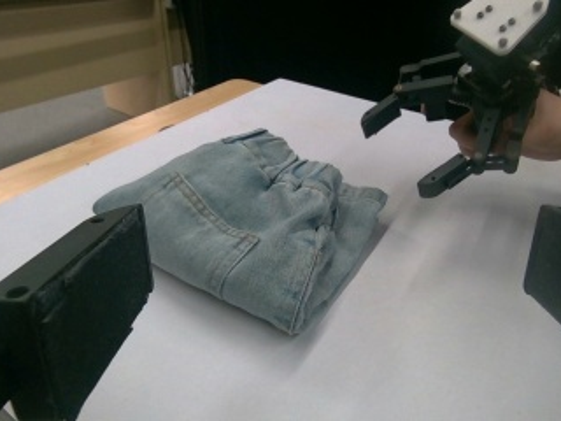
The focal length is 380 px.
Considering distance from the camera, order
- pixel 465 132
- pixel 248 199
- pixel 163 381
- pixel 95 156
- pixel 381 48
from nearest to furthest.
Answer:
1. pixel 163 381
2. pixel 248 199
3. pixel 465 132
4. pixel 95 156
5. pixel 381 48

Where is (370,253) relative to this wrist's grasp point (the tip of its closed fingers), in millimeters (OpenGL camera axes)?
(65, -36, -219)

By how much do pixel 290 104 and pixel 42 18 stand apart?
4.229ft

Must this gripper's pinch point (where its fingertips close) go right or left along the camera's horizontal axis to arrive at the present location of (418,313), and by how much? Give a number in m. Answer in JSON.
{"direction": "right", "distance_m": 0.088}

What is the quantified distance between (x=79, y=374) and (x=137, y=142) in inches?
17.90

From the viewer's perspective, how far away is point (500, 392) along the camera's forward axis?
9.06 inches

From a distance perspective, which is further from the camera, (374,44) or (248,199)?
(374,44)

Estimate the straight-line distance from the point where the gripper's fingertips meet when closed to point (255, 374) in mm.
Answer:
165

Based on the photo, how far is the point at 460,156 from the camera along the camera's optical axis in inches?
11.56

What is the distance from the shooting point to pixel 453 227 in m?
0.361

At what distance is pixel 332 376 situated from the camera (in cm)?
23.7

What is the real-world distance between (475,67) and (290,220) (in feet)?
0.590

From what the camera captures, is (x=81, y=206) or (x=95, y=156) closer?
(x=81, y=206)

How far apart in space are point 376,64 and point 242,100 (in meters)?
0.620

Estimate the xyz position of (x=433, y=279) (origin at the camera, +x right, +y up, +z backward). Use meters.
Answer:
(0.126, -0.057, -0.306)

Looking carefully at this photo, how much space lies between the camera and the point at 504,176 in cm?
44.0

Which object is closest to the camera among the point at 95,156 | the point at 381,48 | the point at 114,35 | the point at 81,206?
the point at 81,206

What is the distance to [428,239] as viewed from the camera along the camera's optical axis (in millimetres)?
346

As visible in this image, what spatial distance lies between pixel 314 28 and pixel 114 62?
3.154 ft

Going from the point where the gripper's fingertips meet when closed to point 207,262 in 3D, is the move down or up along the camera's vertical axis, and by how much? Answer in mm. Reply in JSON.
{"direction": "down", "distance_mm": 32}

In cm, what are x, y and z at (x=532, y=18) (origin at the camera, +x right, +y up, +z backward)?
(16.3, 12.4, -23.7)

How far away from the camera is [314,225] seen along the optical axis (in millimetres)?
274

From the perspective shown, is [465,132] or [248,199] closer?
[248,199]

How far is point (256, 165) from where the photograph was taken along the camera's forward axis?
12.43 inches

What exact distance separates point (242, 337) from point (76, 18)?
5.429 ft

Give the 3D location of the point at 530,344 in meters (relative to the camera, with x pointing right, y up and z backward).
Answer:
(0.175, -0.094, -0.257)

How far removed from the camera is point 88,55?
1569 mm
